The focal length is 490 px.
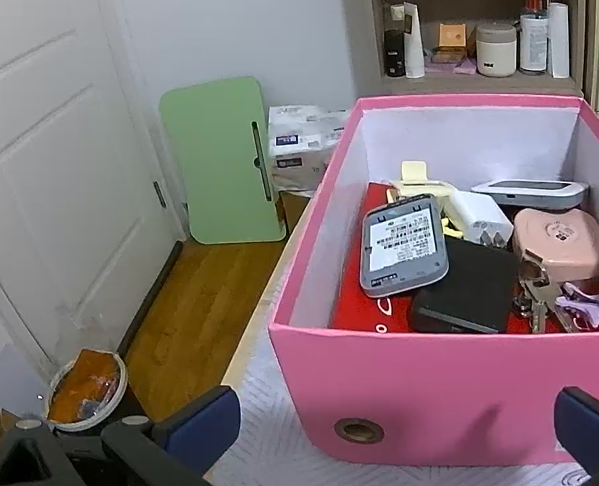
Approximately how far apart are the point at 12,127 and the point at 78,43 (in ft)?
1.253

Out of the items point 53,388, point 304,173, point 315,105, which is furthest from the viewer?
point 315,105

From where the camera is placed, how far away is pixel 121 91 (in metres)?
1.520

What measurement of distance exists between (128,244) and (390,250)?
54.13 inches

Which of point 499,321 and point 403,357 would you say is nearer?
point 403,357

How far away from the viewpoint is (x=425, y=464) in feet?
0.814

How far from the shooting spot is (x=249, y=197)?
1.694m

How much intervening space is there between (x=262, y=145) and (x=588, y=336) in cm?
148.5

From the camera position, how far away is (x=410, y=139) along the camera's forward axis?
0.439 metres

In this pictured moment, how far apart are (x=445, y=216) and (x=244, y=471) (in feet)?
0.818

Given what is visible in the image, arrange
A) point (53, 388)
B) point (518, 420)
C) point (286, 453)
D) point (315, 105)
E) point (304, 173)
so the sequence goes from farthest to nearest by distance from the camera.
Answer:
point (315, 105), point (304, 173), point (53, 388), point (286, 453), point (518, 420)

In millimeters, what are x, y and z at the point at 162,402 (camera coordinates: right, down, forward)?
(-390, 427, 1269)

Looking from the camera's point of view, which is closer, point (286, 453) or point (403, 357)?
point (403, 357)

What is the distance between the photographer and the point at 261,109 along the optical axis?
153.9 centimetres

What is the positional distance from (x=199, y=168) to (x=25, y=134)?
27.25 inches

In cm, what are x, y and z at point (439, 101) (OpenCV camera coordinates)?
(12.1, -12.8, 41.2)

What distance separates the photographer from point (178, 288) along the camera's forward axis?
167.3 cm

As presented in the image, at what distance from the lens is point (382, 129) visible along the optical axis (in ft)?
1.440

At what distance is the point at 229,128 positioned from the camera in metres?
1.598

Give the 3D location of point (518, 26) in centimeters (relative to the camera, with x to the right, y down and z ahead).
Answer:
(50.9, -54.2, 103.0)

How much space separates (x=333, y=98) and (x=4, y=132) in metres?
0.982

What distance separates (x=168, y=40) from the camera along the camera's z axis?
4.966 ft

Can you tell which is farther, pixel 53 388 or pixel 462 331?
pixel 53 388
